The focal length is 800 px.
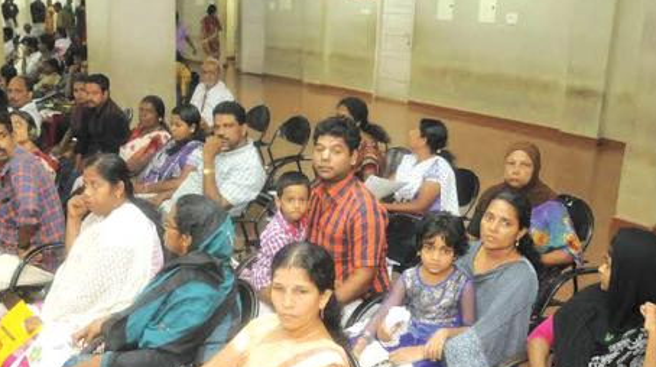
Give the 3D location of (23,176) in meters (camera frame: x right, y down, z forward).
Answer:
(-1.41, -0.03, 3.64)

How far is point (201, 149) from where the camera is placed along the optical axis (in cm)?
486

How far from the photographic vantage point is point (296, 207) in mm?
3496

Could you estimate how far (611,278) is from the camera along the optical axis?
8.26 ft

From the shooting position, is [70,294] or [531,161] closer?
[70,294]

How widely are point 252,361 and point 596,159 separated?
25.8 feet

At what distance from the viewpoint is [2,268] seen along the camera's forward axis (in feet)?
11.9

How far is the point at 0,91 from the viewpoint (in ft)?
21.4

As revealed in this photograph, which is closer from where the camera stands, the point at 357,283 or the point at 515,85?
the point at 357,283

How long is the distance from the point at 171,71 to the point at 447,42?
5409 mm

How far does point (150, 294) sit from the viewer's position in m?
2.57

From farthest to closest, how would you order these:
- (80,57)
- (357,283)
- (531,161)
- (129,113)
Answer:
(80,57) → (129,113) → (531,161) → (357,283)

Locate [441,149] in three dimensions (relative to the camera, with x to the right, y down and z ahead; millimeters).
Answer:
(627, -186, 4545)

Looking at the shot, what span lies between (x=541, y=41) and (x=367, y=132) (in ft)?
21.4

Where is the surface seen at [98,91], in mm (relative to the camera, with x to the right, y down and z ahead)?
(-1636, -655, 5686)

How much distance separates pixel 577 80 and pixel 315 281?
894cm

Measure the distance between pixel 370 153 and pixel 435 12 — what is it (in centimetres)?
797

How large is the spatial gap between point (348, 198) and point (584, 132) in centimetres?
794

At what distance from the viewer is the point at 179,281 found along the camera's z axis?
255 centimetres

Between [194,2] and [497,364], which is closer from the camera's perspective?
[497,364]

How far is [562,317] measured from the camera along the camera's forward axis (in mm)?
2610

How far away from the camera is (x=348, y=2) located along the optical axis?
1420cm

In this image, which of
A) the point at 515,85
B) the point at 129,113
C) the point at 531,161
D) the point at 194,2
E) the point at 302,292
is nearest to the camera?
the point at 302,292
